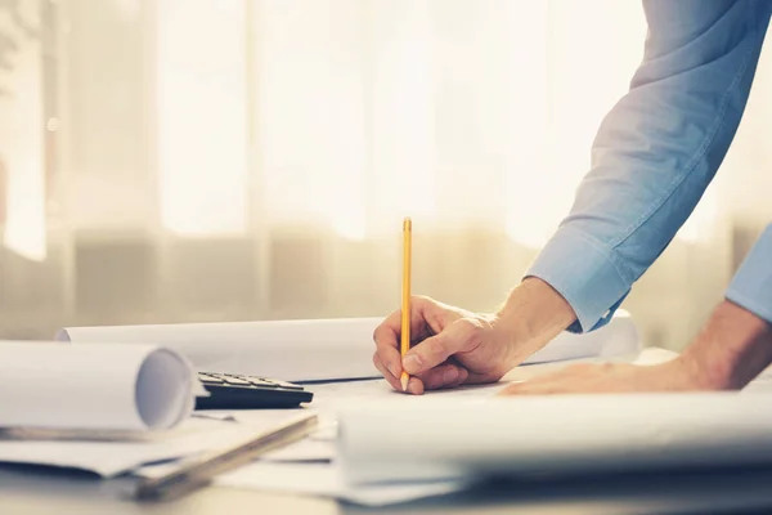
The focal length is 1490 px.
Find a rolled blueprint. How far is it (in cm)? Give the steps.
Pixel: (319, 343)
Endpoints: (57, 337), (638, 348)
Size in pixels = sqrt((638 - 57)^2 + (348 - 337)^2) = 581 px
Physical size: about 64.3 cm
Distance = focal length * physical size / size in pixels = 1490 * 64.3 / 581 = 164.9 cm
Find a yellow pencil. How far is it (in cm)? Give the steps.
Pixel: (405, 296)
Endpoints: (404, 390), (407, 218)
Size in pixels = sqrt((407 - 404)^2 + (390 - 218)^2) = 172 px
Physical size: about 18.5 cm
Distance = focal length * physical size / size in pixels = 1490 * 18.5 / 172 = 160.3 cm
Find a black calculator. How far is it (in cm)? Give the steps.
Pixel: (248, 393)
Endpoints: (197, 397), (313, 395)
Size in pixels = sqrt((313 - 197)^2 + (397 - 395)^2) = 116 px
Physical size: about 10.6 cm
Distance = focal length * physical size / size in pixels = 1490 * 10.6 / 116 = 136.2 cm
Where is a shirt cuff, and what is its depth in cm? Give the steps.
Pixel: (583, 277)
Endpoints: (552, 237), (613, 314)
Size in pixels = sqrt((613 - 552)^2 + (314 - 237)^2) = 98 px
Physical size: about 11.2 cm
Distance = focal length * physical size / size in pixels = 1490 * 11.2 / 98 = 170.3 cm
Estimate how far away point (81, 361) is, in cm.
116.9
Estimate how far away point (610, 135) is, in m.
1.769
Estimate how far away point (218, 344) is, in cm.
162.3
